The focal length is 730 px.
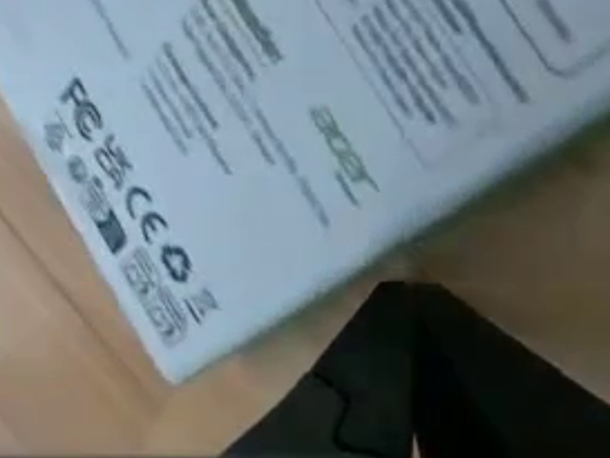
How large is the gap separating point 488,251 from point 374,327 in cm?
2.2

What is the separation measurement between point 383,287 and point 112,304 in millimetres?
78

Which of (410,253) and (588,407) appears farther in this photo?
(410,253)

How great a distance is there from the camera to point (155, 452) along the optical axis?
16.7cm

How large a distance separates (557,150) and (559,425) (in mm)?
38

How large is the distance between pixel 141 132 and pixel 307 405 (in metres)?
0.057

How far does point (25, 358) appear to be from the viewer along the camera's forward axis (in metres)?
0.194

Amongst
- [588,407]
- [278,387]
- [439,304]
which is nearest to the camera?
[588,407]

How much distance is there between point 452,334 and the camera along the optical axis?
86 millimetres

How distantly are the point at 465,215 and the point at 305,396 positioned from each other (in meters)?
0.041

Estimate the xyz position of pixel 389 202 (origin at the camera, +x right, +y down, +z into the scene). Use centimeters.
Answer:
(1.2, -0.4, 9.7)

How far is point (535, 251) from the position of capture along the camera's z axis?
0.095 m

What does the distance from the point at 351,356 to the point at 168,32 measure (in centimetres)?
5.2

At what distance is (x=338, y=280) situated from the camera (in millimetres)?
107

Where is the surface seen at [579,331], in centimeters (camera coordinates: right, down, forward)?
(3.6, 1.3, 9.3)

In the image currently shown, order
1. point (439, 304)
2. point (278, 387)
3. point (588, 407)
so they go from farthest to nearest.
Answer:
point (278, 387) > point (439, 304) > point (588, 407)

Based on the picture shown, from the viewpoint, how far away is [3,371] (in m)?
0.205

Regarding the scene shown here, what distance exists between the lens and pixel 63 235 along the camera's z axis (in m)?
0.165

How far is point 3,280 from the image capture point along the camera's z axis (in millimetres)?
190

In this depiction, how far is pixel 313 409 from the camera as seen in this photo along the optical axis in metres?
0.068

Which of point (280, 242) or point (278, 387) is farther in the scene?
point (278, 387)

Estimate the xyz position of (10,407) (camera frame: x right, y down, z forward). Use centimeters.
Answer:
(-8.2, 5.0, 20.9)

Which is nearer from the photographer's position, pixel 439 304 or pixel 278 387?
pixel 439 304
